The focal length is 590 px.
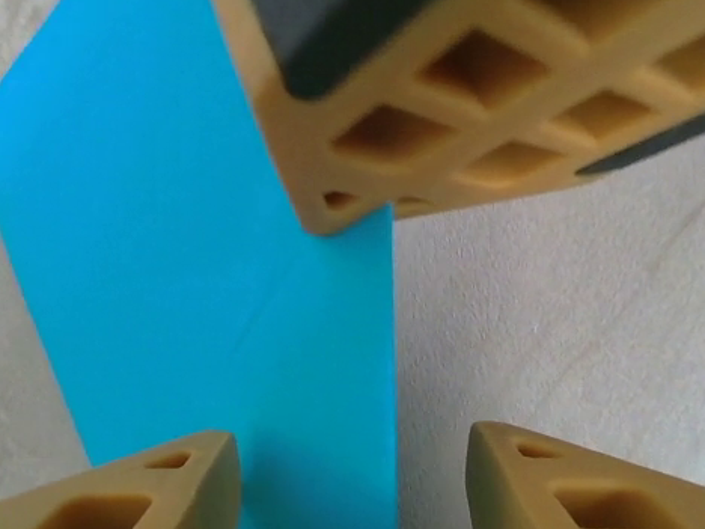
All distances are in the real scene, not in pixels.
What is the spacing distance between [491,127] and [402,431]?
3.52 inches

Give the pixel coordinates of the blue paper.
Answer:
[183,253]

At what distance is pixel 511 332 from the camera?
0.13m

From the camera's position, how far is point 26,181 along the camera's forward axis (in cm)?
15.4

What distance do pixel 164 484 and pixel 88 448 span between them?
77 millimetres

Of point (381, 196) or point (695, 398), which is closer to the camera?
point (381, 196)

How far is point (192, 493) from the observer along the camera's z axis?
2.82 inches

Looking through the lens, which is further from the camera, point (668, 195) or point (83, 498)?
point (668, 195)

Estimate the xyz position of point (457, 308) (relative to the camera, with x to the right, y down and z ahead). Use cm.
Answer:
(2.4, 1.0, 13.6)

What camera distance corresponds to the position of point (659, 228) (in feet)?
0.44

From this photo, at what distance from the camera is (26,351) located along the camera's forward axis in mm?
146

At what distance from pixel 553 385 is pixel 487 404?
0.049ft

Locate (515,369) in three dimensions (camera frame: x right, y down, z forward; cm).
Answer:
(3.6, 2.3, 13.0)

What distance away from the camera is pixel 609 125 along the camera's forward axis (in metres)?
0.06

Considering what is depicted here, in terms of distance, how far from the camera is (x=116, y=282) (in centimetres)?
13.8

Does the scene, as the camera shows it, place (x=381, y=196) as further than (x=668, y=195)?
No

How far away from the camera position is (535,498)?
0.07 metres

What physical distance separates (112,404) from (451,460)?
7.8cm
